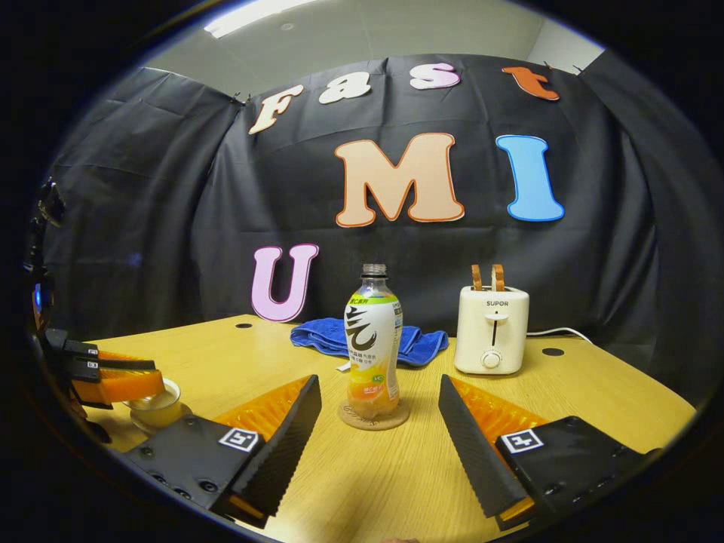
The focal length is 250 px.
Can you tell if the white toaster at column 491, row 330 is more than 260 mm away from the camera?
yep
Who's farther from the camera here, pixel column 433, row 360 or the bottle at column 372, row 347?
Probably pixel column 433, row 360.
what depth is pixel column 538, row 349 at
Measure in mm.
Around 425 mm.
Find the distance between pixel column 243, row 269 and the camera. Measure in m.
It's roughly 0.897 m from the lens.
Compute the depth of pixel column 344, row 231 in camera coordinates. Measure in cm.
About 72.5 cm from the camera.
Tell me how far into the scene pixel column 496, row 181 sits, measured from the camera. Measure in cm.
The depth is 54.5 cm.
